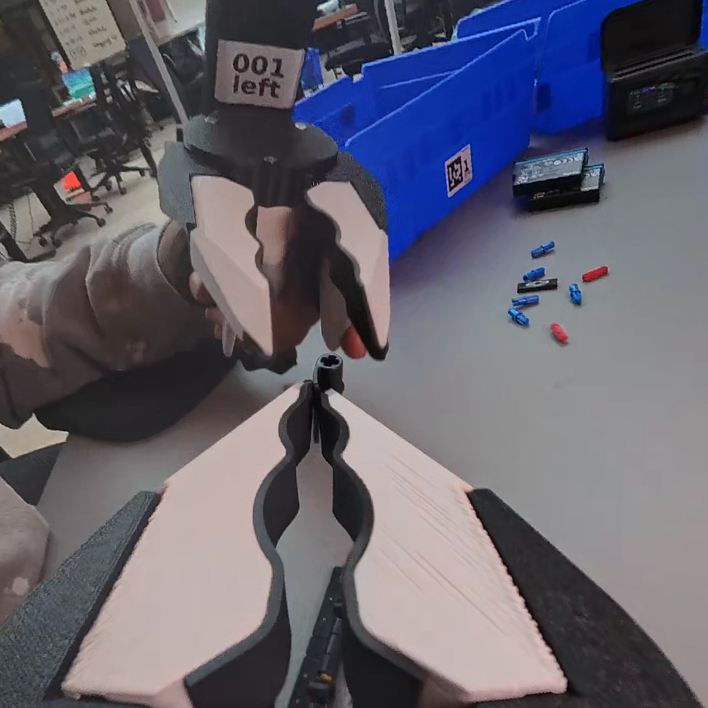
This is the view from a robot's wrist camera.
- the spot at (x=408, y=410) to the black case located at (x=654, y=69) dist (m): 0.40
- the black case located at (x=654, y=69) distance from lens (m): 0.50
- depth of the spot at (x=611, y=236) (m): 0.39
